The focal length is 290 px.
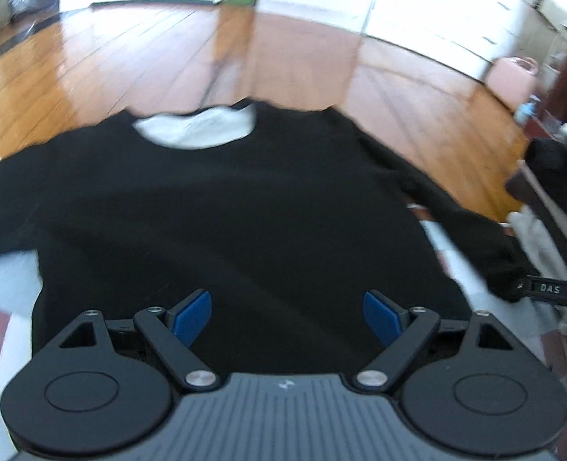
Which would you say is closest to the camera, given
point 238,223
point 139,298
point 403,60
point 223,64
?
point 139,298

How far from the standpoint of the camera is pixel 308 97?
45.8cm

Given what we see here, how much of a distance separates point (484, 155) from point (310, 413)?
2.225 feet

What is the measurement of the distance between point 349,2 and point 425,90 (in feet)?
1.853

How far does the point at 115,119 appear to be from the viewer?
32.8 cm

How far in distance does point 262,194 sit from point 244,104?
194 millimetres

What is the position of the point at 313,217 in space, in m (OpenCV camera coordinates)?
(0.028, -0.012, 0.274)

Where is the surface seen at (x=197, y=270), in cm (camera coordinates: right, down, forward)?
(-6.6, 3.0, 21.5)

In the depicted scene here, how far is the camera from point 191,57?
491 mm

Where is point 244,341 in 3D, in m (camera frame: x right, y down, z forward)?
(-0.028, 0.079, 0.196)

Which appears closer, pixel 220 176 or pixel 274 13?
pixel 220 176

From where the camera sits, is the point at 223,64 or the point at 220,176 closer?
the point at 220,176

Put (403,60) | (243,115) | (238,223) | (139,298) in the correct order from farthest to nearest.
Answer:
(403,60) → (243,115) → (238,223) → (139,298)

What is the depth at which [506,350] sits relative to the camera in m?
0.068

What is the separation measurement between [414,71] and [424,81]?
0.075 meters

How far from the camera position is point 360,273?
250 millimetres

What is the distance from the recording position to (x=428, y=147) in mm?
456

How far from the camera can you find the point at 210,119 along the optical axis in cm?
36.0

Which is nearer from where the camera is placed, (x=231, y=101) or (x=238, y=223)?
(x=238, y=223)

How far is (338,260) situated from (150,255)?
158 millimetres

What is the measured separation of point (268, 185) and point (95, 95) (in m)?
0.341

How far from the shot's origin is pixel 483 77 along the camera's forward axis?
108.5 centimetres

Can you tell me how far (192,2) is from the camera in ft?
2.952
